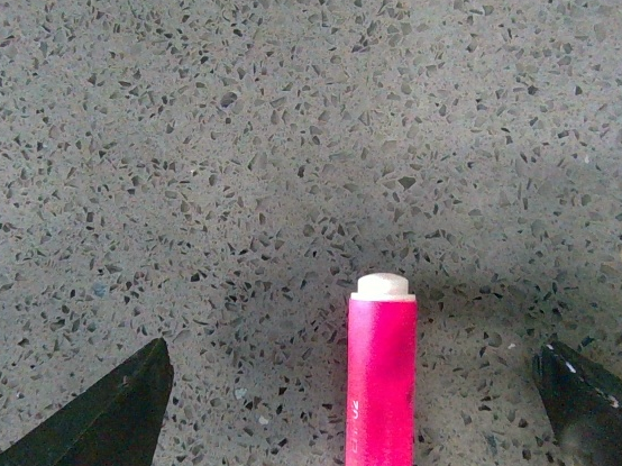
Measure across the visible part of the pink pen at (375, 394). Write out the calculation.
True size ≈ 1.5 cm
Opposite edges: (347, 394), (414, 396)
Size in pixels = √((414 - 347)² + (396 - 394)²) = 67 px
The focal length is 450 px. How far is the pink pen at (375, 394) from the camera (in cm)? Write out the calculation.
Distance = focal length × true size / size in pixels = 450 × 1.5 / 67 = 10.1 cm
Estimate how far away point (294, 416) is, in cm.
11.1
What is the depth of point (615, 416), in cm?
7.6
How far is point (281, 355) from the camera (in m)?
0.113
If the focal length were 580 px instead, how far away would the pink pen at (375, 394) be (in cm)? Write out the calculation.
Distance = focal length × true size / size in pixels = 580 × 1.5 / 67 = 13.0 cm
